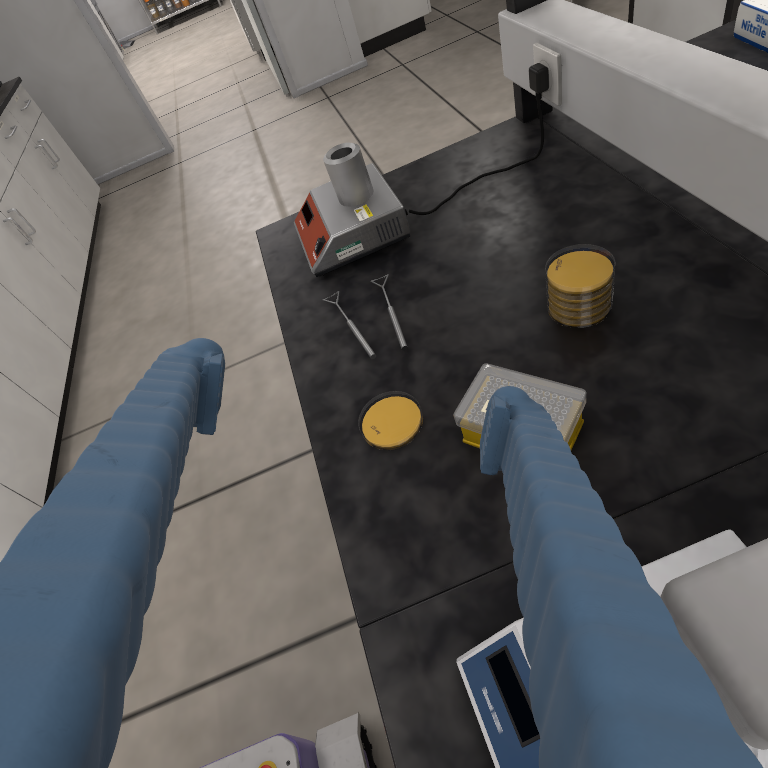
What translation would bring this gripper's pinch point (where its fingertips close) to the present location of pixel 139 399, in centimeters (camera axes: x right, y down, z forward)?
(-7.1, -0.6, -11.8)

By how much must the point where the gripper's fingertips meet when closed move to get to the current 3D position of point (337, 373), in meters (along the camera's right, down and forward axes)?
(-0.057, -0.028, 0.510)

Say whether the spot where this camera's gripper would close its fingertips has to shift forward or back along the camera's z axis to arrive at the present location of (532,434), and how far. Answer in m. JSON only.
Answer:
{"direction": "back", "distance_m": 0.070}

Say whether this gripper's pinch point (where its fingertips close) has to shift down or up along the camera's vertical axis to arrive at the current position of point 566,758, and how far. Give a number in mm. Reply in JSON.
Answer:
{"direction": "down", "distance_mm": 49}

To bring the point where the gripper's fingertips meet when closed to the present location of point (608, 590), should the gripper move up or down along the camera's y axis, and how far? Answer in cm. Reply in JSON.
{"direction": "down", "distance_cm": 3.1}

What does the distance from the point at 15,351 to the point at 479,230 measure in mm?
2008

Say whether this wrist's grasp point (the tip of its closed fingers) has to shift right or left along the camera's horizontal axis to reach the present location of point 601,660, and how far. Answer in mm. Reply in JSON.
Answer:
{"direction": "right", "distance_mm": 52}

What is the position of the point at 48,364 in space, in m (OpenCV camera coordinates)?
(-1.456, -0.085, 2.244)

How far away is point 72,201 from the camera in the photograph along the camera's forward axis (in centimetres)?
314.8

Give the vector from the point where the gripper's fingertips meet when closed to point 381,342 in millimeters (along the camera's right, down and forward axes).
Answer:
(12, -78, 526)

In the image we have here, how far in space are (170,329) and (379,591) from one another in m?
2.258

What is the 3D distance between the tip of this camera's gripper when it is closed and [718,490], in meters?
0.456

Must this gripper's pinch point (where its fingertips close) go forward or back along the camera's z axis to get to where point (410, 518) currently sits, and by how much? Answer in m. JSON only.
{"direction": "forward", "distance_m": 0.323}

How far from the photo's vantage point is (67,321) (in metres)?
2.533

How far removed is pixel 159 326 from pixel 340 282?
1915 millimetres

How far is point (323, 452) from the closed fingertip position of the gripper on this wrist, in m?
0.435

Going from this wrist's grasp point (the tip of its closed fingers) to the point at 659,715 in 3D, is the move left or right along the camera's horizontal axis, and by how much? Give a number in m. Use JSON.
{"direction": "right", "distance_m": 0.057}

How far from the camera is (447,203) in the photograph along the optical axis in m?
1.021

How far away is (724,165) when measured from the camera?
0.632 meters

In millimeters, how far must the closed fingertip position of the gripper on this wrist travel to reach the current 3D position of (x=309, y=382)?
525
